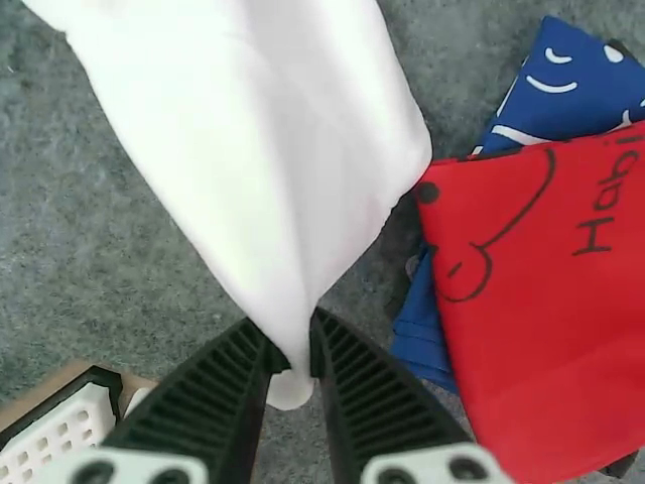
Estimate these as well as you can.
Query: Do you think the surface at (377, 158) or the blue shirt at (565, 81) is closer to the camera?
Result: The surface at (377, 158) is closer to the camera.
